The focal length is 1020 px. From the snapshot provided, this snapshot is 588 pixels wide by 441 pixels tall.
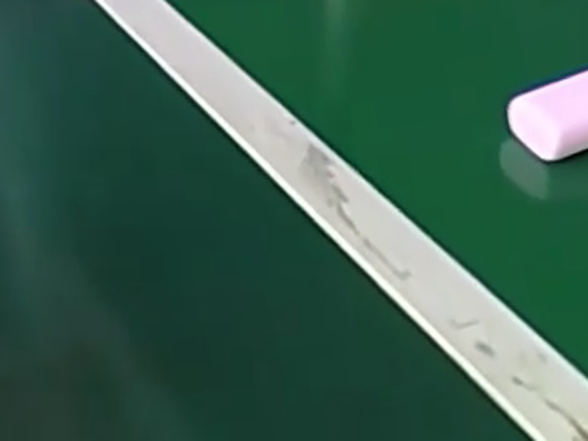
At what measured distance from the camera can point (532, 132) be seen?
590 millimetres

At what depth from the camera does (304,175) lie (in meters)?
0.548

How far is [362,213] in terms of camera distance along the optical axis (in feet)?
1.756

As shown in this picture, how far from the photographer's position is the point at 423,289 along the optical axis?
1.635 feet

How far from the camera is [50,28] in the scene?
2.205ft

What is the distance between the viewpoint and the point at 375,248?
0.520 meters

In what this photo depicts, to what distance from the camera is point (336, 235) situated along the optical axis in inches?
20.86

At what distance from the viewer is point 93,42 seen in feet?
2.154
